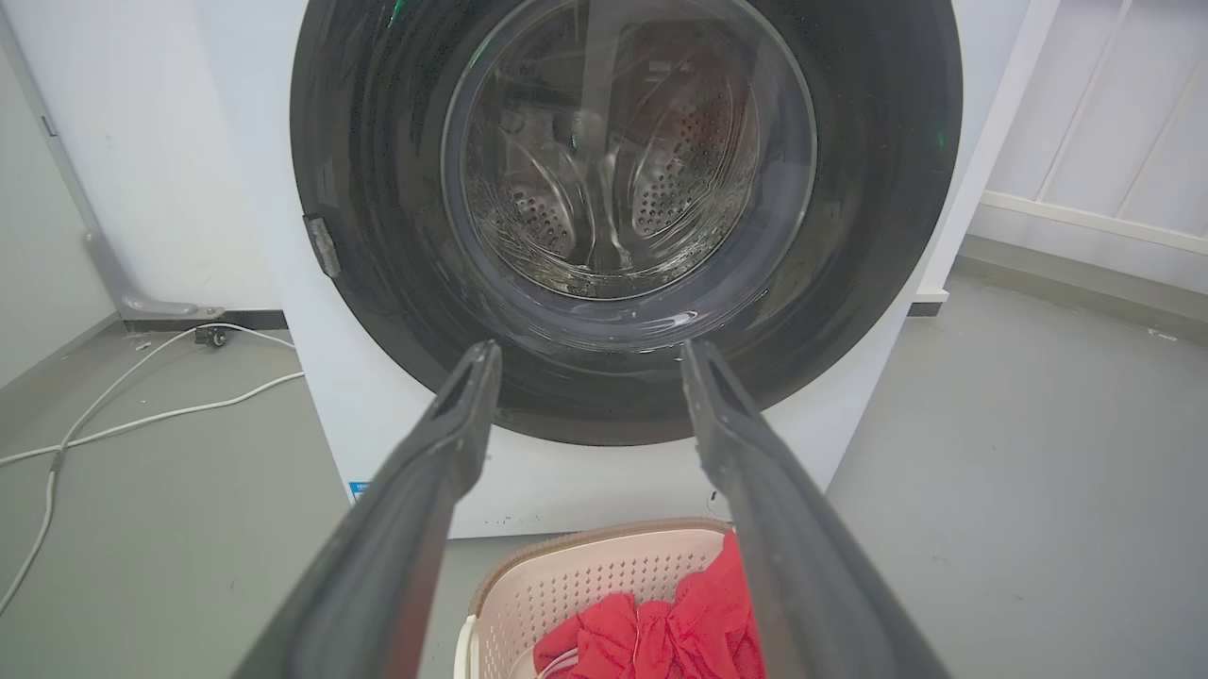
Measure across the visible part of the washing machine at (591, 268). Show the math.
Actual span ≈ 55.0 cm
Opposite edges: (274, 268), (921, 268)
Span in the image = 921 - 274 = 647 px
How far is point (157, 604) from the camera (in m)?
0.544
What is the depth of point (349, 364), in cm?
44.6
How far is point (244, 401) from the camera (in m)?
0.867
